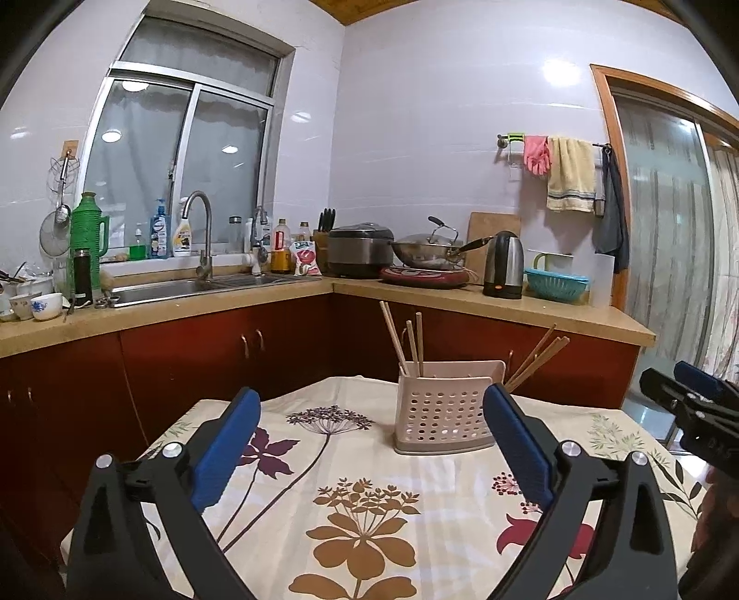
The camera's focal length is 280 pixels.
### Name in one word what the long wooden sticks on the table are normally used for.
Eating

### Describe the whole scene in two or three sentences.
This is a kitchen with white tiled walls and a corner counter above dark red cabinets, holding a sink, bottles, a cooker, a wok and a kettle. In front is a table with a flower-patterned cloth and a perforated container with chopsticks. Black and blue gripper jaws reach in from the bottom of the view.

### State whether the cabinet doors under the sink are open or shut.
They are shut

### What distance separates the pale pink perforated utensil holder @ (442, 411) from the camera?
Roughly 0.406 m.

### Depth of the floral tablecloth @ (360, 499) from the viewer?
Roughly 0.325 m.

